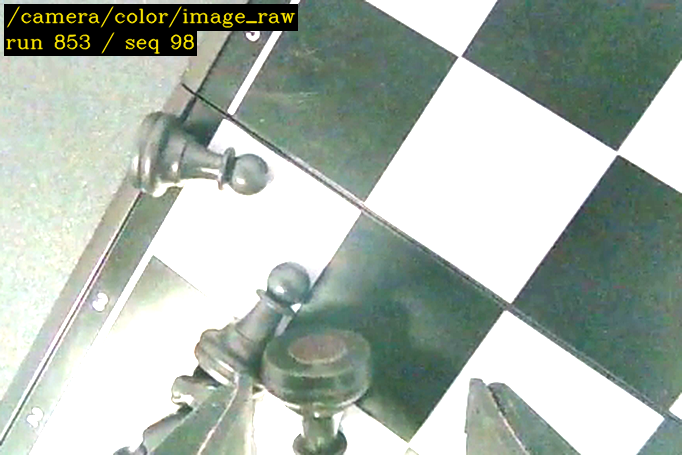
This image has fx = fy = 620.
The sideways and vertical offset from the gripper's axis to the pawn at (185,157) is 3.3 cm to the left and 2.9 cm up.
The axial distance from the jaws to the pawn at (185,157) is 3.6 cm.
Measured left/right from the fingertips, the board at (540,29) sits 3.0 cm to the right.
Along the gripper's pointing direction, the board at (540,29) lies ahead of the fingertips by 3.7 cm.
